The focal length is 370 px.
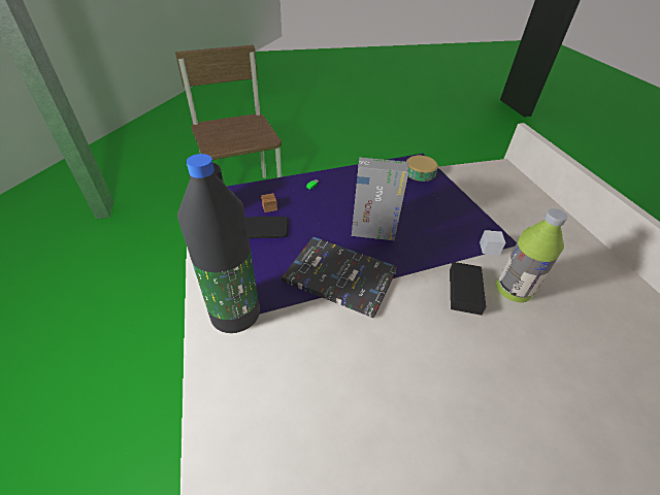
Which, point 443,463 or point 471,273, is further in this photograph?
point 471,273

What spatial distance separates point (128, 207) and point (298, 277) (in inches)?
80.56

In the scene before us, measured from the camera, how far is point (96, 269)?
1962 millimetres

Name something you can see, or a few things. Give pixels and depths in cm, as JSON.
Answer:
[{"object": "bottle", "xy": [532, 258], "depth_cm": 63.7}, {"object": "box", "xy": [378, 198], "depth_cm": 75.2}, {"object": "book", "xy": [341, 275], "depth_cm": 72.8}]

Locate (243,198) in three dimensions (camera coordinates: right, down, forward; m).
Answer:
(-0.212, -0.121, 0.918)

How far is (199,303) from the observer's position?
683mm

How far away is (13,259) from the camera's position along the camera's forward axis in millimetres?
1994

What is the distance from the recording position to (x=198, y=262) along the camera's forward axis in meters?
0.525

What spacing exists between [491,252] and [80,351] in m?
1.708

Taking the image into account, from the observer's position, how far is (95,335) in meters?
1.678

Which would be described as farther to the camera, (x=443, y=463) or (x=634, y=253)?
(x=634, y=253)

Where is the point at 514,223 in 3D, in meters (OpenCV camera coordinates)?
(0.437, -0.058, 0.884)

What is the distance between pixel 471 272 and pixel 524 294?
99mm

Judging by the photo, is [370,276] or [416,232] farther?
[416,232]

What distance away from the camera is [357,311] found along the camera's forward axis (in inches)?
26.85

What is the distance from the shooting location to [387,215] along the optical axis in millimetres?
778

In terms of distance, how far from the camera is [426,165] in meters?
0.992

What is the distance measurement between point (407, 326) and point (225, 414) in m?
0.331
